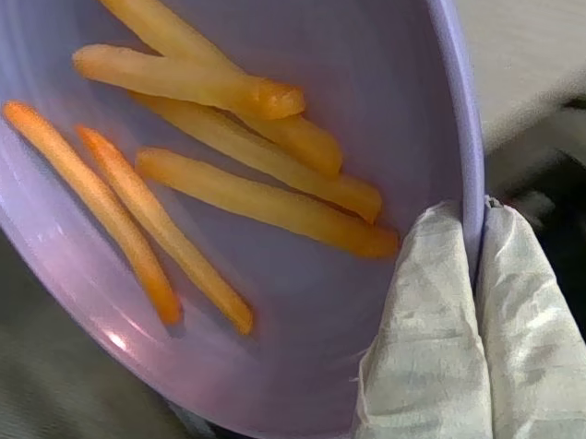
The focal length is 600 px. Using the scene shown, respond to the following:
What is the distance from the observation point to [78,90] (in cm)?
21.3

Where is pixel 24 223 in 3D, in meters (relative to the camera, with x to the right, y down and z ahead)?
(-0.088, 0.002, 0.221)

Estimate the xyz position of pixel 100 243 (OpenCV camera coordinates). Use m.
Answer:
(-0.066, 0.009, 0.226)

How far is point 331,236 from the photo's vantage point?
0.554 feet

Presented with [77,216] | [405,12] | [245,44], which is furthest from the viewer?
[77,216]

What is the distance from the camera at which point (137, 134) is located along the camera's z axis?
0.210 meters

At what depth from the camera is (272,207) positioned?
177mm

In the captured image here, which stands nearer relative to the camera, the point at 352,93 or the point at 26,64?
the point at 352,93

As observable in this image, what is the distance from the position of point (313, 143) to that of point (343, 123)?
0.033 feet

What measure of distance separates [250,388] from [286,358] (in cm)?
1.5

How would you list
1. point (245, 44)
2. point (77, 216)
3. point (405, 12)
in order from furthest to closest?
point (77, 216) → point (245, 44) → point (405, 12)

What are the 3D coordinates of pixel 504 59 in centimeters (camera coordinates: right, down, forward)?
(9.2, -7.1, 25.3)

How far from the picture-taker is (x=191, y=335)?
214 millimetres

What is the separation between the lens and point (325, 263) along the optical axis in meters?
0.184

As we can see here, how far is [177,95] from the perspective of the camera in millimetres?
177

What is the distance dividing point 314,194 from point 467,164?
0.063 m

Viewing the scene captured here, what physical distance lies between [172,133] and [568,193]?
803 mm

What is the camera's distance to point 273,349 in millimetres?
199

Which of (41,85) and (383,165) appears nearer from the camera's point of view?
(383,165)

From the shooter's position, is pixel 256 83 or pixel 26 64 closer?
pixel 256 83

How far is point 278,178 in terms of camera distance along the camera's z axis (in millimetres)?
174

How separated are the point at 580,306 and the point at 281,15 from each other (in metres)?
0.848

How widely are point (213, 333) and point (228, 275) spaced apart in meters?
0.021
